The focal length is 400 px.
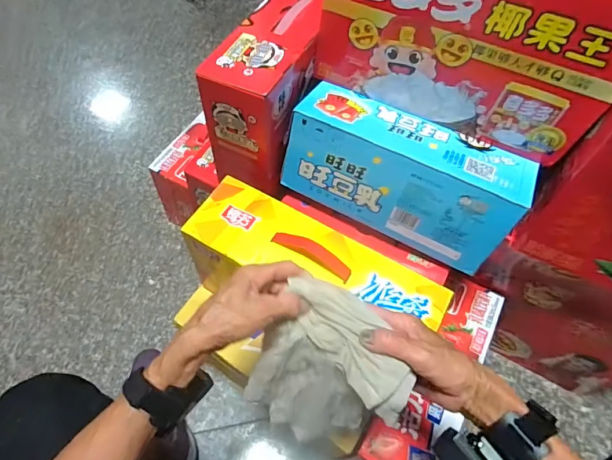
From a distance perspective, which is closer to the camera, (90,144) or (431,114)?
(431,114)

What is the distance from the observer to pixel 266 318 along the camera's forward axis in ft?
1.22

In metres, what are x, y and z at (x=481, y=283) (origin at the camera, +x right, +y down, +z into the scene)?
(0.311, 0.095, 0.781)

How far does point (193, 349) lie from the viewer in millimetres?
356

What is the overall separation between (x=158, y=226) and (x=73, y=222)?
24.9 centimetres

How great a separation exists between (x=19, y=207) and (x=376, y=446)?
1.11m

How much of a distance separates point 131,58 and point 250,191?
123.8 cm

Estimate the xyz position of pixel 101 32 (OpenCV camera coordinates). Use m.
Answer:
(-0.871, -0.839, 1.591)

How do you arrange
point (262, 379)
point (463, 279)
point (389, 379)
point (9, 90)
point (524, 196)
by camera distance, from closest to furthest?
point (389, 379)
point (262, 379)
point (524, 196)
point (463, 279)
point (9, 90)

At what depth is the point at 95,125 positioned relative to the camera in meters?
1.28

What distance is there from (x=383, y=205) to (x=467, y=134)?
0.469 ft

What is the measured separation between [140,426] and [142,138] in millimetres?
1081

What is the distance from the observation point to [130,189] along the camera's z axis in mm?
1119

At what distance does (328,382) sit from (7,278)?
3.109 ft

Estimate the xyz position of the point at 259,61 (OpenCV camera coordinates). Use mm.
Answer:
(-64, -224, 521)

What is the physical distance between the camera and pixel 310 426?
0.48 meters

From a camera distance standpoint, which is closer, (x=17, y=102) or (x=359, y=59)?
(x=359, y=59)

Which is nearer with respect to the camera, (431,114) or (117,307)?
(431,114)

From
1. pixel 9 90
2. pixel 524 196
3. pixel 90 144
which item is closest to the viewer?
pixel 524 196

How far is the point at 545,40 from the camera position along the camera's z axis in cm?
44.4

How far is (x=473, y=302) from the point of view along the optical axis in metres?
0.76

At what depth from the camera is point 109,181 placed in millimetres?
1135

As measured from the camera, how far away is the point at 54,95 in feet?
4.50
